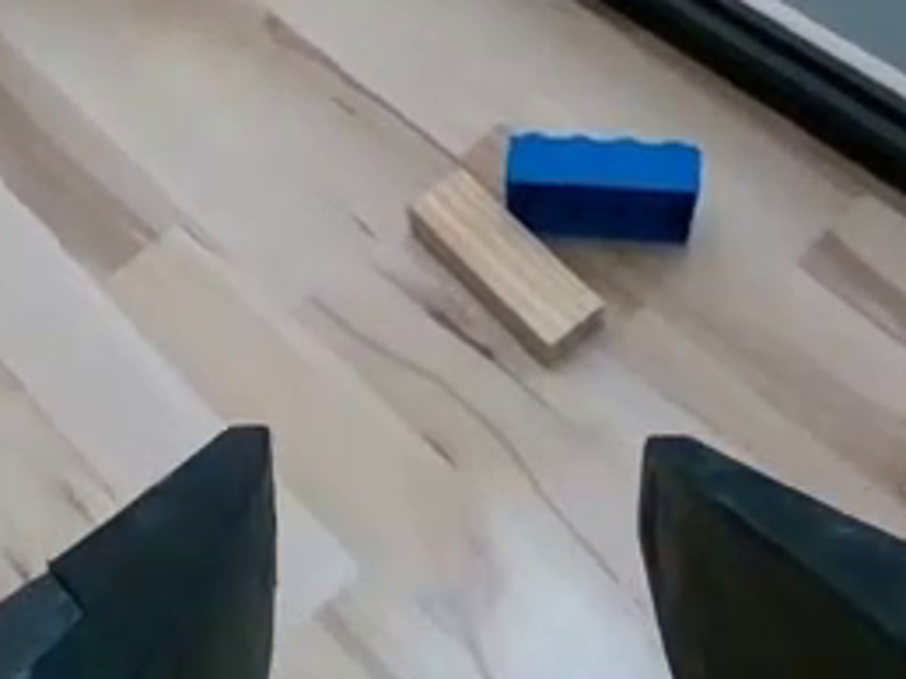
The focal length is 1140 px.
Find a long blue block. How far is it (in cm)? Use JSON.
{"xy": [592, 187], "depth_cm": 37.9}
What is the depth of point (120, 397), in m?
0.397
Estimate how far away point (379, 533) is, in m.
0.359
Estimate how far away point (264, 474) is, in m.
0.095
